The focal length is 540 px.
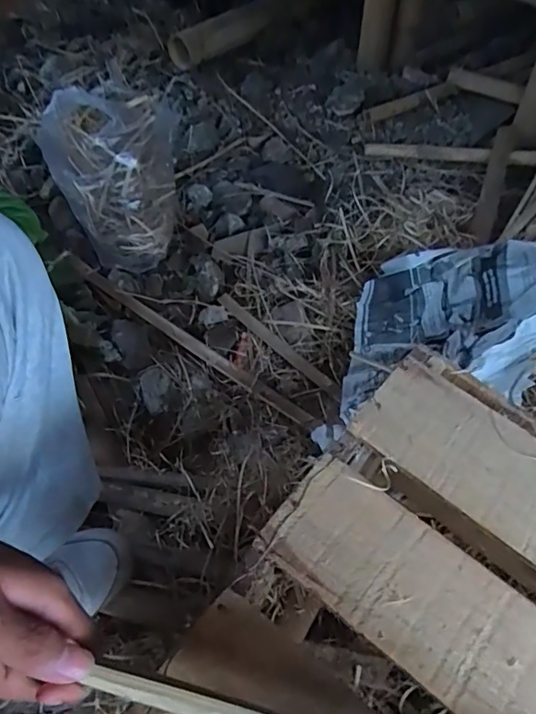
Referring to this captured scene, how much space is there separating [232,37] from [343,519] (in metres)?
1.708

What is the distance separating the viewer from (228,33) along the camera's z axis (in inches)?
66.72

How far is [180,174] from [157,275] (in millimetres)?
384

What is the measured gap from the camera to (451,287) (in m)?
0.989

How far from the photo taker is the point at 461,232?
1134 millimetres

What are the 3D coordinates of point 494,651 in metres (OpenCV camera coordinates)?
(0.142, 0.186, 0.332)

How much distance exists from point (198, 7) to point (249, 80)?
0.609 metres

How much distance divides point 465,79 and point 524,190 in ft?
1.436

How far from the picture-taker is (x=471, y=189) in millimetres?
1351

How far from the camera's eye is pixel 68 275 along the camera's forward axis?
107.3cm

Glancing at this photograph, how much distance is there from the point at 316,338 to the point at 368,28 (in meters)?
1.094

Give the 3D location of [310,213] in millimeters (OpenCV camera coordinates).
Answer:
(95, -327, 1279)

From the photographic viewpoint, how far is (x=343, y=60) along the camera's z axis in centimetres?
187.4

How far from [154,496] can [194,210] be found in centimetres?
77.0

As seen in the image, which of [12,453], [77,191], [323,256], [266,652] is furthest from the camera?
[323,256]

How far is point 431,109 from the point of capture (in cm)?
150.5

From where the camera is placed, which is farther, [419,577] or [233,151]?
[233,151]

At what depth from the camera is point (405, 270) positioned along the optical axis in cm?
99.8

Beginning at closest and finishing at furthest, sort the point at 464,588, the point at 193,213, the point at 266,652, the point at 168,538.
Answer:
the point at 266,652
the point at 464,588
the point at 168,538
the point at 193,213

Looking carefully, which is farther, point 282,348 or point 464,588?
point 282,348

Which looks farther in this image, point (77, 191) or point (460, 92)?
point (460, 92)

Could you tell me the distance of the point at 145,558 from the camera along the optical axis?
2.270 ft

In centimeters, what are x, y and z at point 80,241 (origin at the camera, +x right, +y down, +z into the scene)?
(-42.7, -25.9, 122.4)
